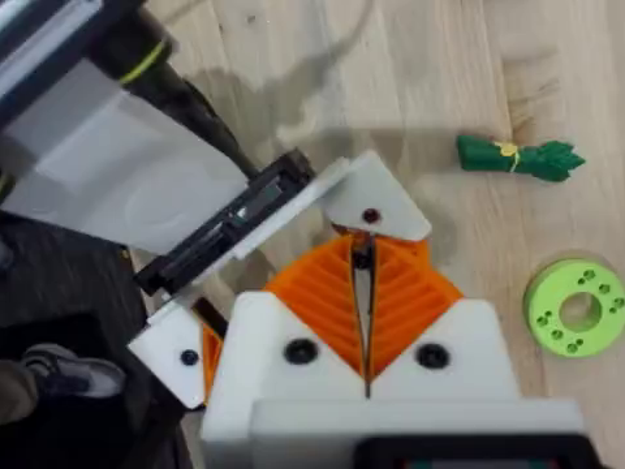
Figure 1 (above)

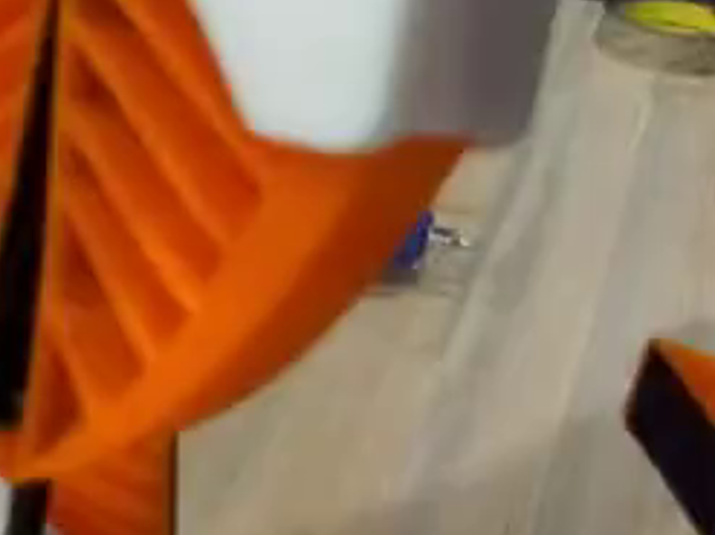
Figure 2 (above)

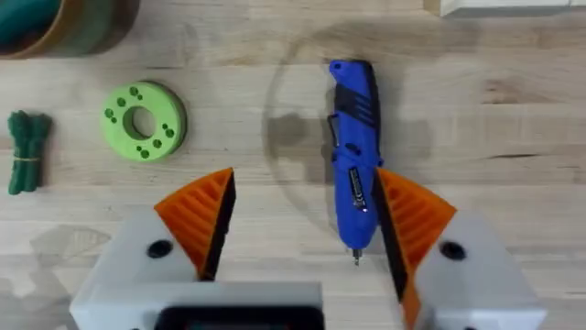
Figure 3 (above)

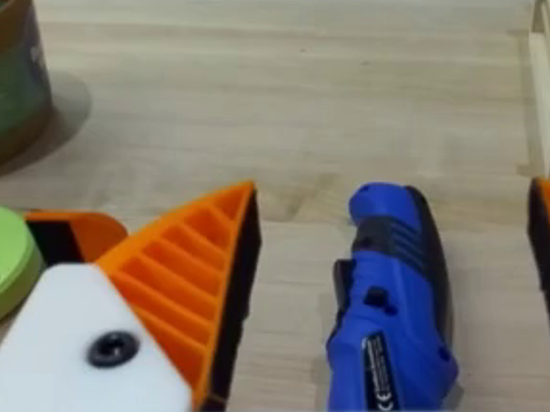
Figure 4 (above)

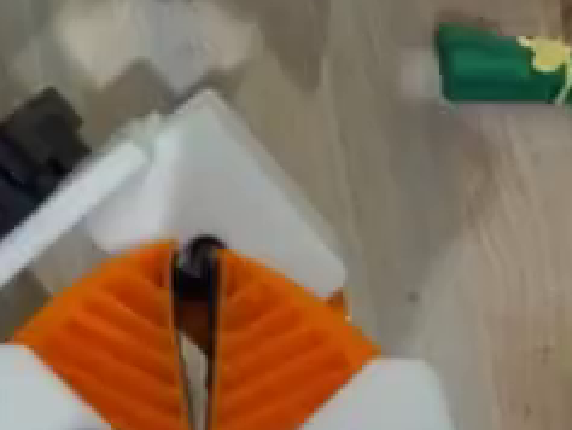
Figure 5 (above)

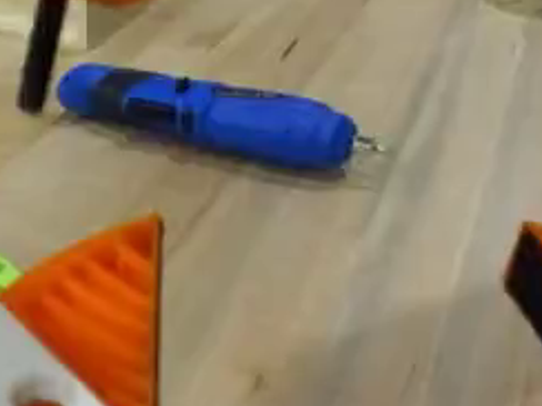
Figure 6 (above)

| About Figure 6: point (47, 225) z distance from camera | 460 mm |
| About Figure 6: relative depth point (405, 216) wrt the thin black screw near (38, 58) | 386 mm |
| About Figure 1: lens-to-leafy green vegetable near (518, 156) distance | 381 mm |
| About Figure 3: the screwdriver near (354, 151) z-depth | 342 mm |
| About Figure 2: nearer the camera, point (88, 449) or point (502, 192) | point (88, 449) |
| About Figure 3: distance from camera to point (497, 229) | 394 mm |
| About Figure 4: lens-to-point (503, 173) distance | 422 mm |
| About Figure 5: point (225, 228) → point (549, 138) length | 214 mm |
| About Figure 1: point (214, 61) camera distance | 414 mm |
